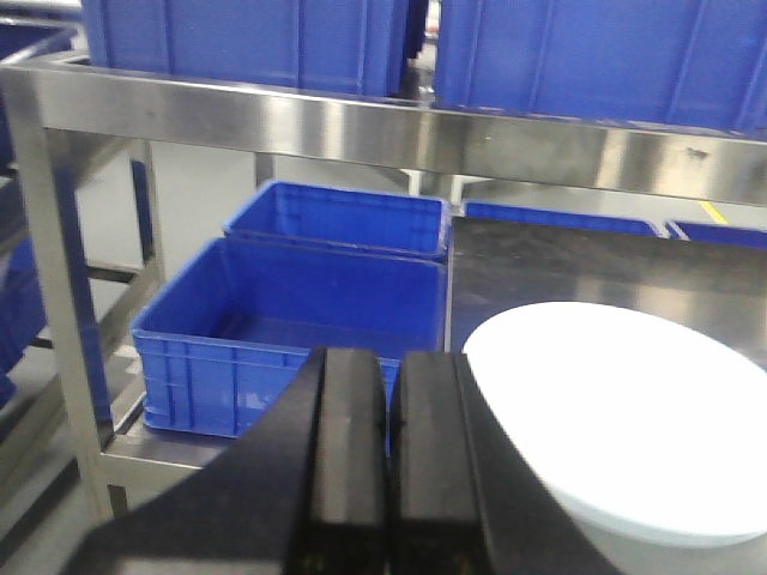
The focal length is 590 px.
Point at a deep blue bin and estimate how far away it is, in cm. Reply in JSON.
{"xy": [318, 44], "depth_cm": 58.7}
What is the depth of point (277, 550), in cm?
6.0
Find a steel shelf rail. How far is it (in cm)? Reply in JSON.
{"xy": [60, 98], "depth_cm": 59.7}
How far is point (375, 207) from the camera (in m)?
1.34
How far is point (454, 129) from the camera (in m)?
0.56
